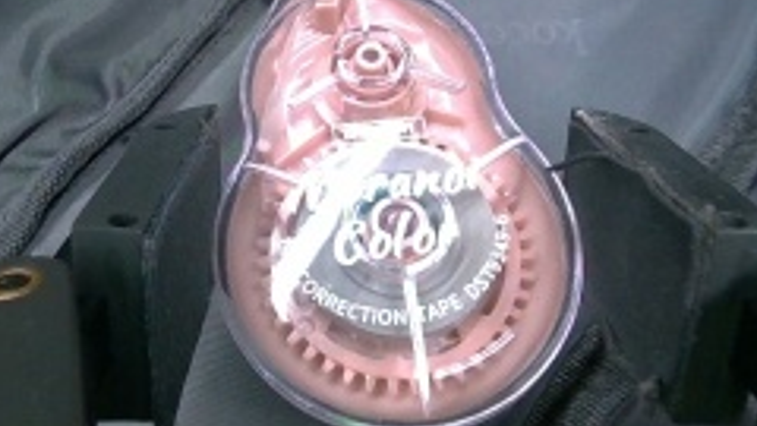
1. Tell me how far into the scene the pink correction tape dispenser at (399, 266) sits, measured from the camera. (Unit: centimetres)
7.6 cm.
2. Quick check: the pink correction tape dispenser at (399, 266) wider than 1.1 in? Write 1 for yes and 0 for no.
1
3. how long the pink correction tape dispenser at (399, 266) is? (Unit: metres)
0.059 m.
